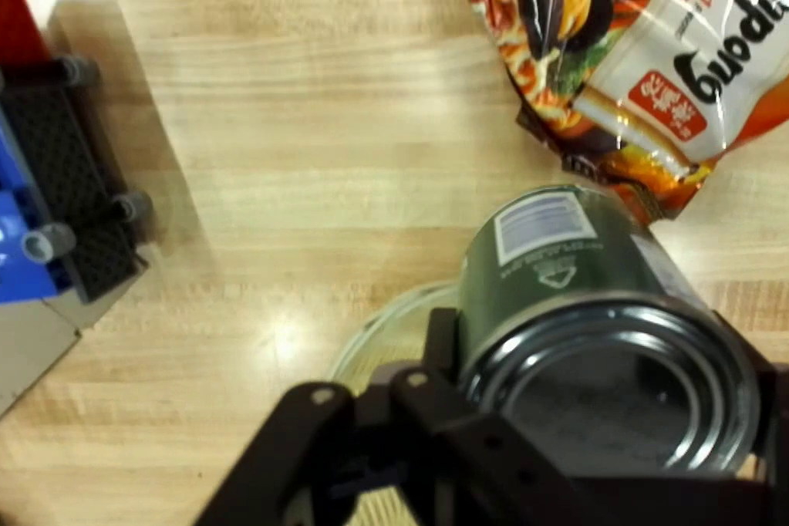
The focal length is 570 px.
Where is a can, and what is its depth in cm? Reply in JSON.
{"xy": [599, 355], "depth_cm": 12.5}
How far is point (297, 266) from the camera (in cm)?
26.2
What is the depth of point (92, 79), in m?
0.23
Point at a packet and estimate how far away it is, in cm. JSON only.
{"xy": [658, 79], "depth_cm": 19.3}
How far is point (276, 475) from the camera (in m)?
0.09
